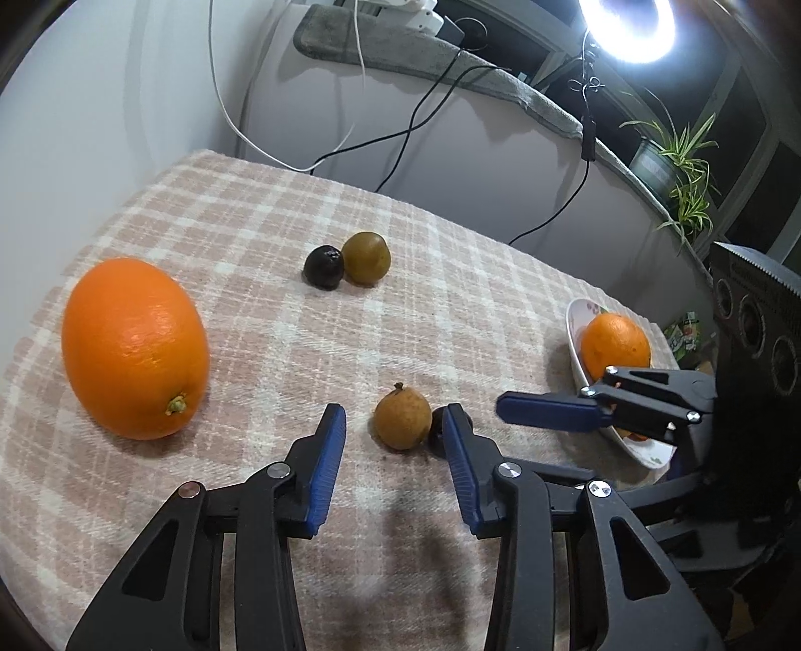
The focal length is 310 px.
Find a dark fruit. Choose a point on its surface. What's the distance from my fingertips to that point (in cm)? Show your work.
Where the fingertips would meet: pixel (393, 412), depth ≈ 13.1 cm
Dark fruit: pixel (324, 270), depth ≈ 18.0 cm
Forward = object depth - fingertip depth = 18.0 - 13.1 = 4.9 cm
Right of the fingertips ≈ -4.2 cm
Down from the fingertips ≈ -7.2 cm
Straight-line distance = √(forward² + right² + down²) = √(4.9² + (-4.2)² + (-7.2)²) = 9.7 cm
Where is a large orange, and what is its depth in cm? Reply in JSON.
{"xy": [134, 346], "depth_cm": 7.0}
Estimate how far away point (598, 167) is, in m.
0.387
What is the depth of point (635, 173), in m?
0.463
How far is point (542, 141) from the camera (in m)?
0.372
